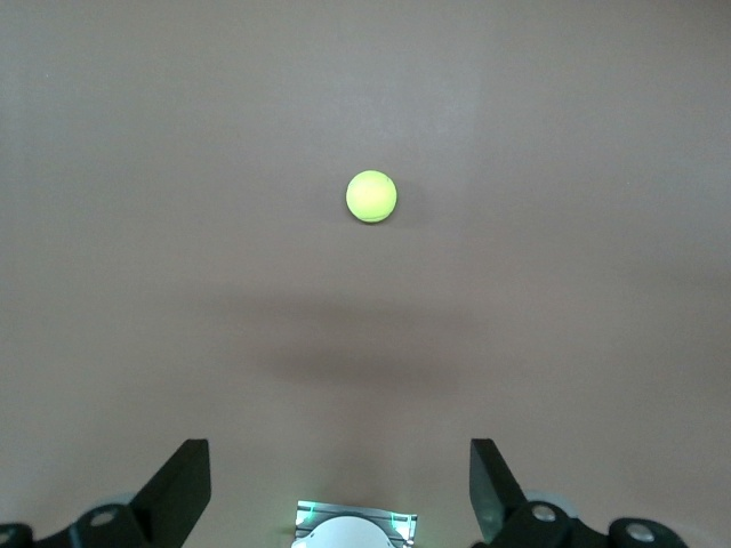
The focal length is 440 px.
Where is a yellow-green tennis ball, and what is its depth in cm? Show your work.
Location: (371, 196)
Endpoints: (371, 170), (371, 223)
Size in the image = 223 − 170 = 53 px
Actual size ≈ 6.7 cm
Depth = focal length × actual size ÷ size in the image = 440 × 6.7 ÷ 53 = 55.6 cm
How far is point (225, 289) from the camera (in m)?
0.639
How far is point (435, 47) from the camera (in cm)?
56.9
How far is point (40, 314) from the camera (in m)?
0.652
